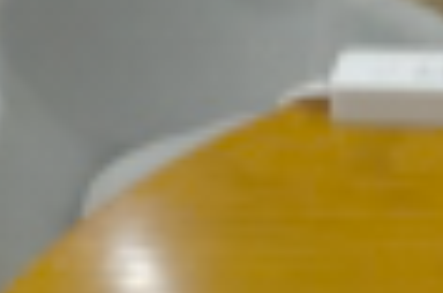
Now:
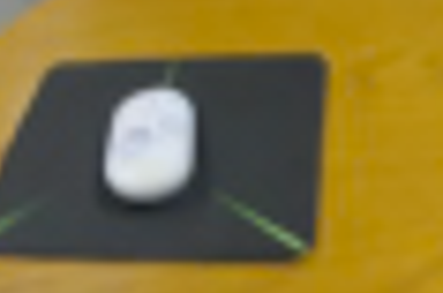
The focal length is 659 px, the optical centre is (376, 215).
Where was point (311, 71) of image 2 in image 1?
out of view
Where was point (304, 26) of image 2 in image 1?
out of view
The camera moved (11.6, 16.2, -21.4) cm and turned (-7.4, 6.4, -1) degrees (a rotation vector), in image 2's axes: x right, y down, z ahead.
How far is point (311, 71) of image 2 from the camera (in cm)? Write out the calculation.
In image 1: out of view, so can't triangulate
Estimated depth: about 50.0 cm
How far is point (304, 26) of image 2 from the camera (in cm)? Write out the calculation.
In image 1: out of view, so can't triangulate
Estimated depth: about 54.1 cm
